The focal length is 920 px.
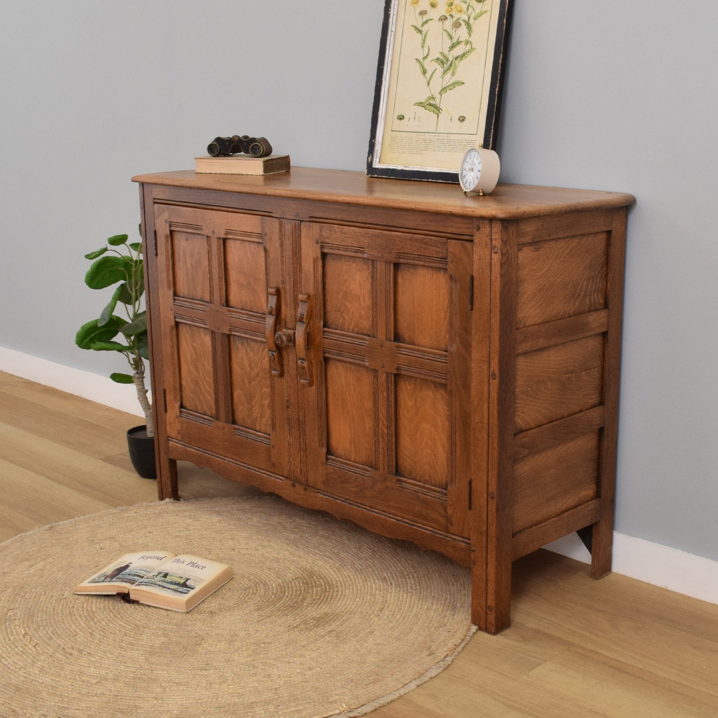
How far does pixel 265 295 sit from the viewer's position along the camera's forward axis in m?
2.54

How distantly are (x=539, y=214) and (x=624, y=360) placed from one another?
0.57 meters

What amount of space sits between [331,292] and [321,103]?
2.93 feet

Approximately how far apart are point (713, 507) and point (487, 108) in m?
1.18

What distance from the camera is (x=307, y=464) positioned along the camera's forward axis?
2529mm

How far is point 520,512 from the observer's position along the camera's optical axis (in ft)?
7.14

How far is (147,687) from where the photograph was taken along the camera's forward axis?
1.95 meters

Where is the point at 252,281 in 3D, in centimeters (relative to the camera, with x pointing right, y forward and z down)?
(-30, 257, -21)

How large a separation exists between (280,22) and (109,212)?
121 cm

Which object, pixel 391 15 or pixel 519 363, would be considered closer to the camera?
pixel 519 363

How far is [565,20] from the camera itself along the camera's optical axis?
2.32 m

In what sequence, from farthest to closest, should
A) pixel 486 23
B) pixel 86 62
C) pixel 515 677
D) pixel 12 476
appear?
pixel 86 62 > pixel 12 476 > pixel 486 23 > pixel 515 677

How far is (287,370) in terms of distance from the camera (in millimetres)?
2508

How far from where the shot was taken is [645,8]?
2.17 meters

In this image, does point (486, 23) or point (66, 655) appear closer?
point (66, 655)

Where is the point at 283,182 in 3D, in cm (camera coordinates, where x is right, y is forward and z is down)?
(-21, 258, -49)

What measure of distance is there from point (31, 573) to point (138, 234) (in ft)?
5.20

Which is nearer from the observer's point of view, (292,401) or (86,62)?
(292,401)

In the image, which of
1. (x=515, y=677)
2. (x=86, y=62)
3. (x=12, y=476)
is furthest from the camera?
(x=86, y=62)

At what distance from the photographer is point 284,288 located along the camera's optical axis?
2.47 metres

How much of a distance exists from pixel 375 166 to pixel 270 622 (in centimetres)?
132

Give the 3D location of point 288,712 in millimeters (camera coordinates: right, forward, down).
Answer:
(-142, 1860, 711)

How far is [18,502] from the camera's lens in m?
2.97
